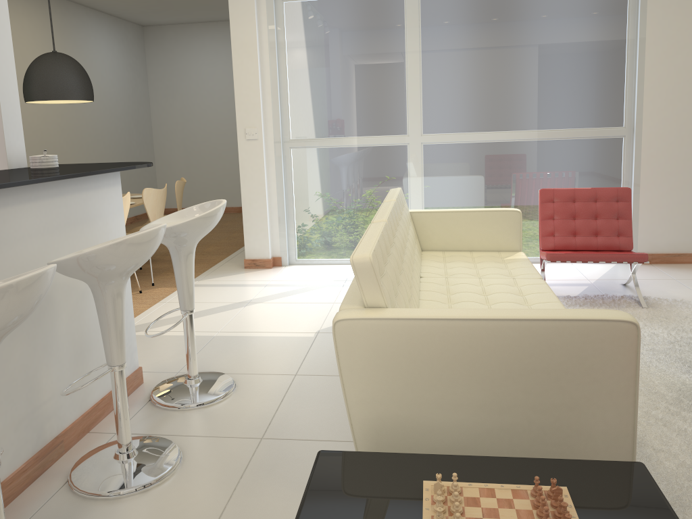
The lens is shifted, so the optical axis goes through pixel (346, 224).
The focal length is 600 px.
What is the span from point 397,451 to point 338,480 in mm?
461

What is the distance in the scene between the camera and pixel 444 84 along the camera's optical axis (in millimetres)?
5656

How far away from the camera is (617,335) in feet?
6.12

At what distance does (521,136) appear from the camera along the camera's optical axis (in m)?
5.63

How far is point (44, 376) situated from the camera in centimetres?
251

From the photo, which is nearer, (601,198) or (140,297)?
(601,198)

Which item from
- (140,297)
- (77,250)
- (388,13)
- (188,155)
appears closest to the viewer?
(77,250)

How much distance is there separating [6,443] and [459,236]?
3.05 metres

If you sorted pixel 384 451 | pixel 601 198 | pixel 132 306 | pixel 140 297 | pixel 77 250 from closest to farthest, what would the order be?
pixel 384 451, pixel 77 250, pixel 132 306, pixel 601 198, pixel 140 297

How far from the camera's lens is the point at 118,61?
30.3 feet

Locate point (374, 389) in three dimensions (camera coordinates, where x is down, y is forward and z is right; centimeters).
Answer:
(55, 200, 9)

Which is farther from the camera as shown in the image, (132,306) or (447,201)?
(447,201)

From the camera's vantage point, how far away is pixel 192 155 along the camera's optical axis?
33.8 ft

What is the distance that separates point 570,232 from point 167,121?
755 centimetres

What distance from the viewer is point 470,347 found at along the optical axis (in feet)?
6.35

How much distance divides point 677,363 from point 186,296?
2.69m

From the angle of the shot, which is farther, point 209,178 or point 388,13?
point 209,178

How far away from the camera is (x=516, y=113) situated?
5.61 metres

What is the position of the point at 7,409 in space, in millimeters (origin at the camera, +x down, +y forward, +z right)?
(706, 2283, -1293)

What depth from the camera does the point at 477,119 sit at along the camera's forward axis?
5.67m

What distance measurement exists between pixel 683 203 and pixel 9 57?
5.45 meters

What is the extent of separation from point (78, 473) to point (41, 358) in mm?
490

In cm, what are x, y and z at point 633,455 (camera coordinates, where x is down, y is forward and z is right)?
(74, 192, 92)
